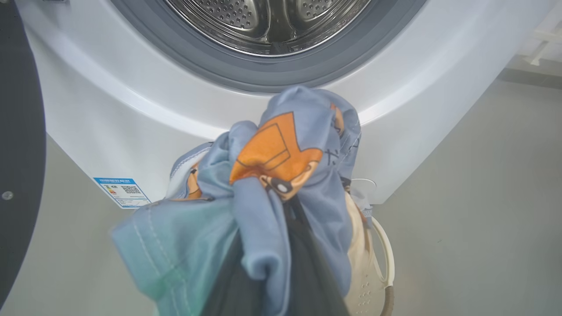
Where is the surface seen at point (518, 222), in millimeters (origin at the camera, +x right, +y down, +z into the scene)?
(602, 165, 514)

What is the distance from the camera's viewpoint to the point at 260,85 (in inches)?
10.36

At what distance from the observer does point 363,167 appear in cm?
38.1

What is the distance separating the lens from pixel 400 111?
11.31 inches

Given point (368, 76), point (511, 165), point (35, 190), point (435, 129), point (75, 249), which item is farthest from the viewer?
point (511, 165)

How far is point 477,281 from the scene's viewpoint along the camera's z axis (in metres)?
0.417

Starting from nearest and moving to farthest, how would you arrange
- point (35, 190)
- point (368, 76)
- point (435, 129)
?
point (35, 190)
point (368, 76)
point (435, 129)

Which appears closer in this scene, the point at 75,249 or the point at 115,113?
the point at 115,113

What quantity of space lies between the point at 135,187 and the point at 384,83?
42.2 centimetres

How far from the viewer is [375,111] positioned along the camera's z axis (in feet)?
0.955

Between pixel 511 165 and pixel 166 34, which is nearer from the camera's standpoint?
pixel 166 34

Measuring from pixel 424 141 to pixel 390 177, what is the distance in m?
0.104

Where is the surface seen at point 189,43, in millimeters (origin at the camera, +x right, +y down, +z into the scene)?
(-93, -117, 223)

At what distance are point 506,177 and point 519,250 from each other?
0.803 feet

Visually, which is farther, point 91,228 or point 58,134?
point 91,228

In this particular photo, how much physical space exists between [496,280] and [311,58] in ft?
1.885

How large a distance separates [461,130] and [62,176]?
117.2 cm

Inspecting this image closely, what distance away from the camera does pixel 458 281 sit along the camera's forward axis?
0.414 m

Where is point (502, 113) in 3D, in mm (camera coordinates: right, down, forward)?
(927, -178, 853)

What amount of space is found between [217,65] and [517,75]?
1.585 m

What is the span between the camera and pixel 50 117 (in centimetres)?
25.1

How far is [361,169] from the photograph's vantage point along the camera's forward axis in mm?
385

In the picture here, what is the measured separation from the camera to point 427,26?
0.725 feet
